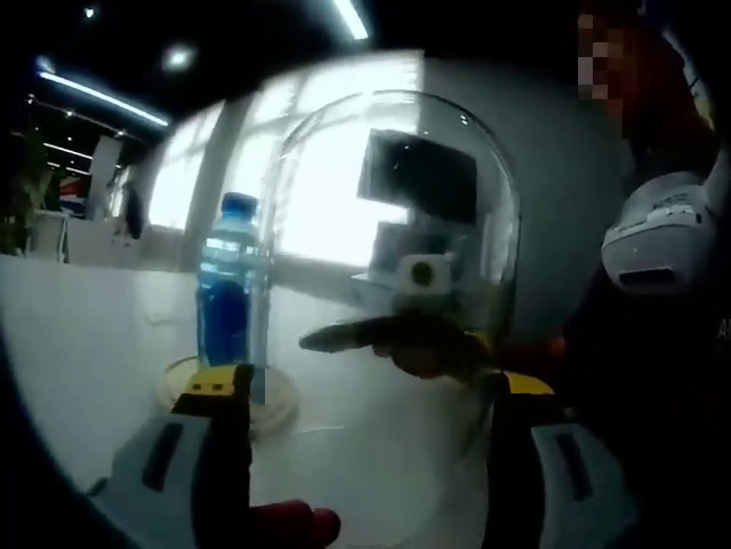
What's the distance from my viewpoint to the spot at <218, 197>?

Somewhere near 79.5 inches.

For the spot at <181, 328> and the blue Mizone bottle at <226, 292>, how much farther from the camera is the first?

I'd say 6.0 inches.

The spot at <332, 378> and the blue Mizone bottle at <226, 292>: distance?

I get 8.4 inches.

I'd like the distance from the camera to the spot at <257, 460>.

That's 5.3 inches.

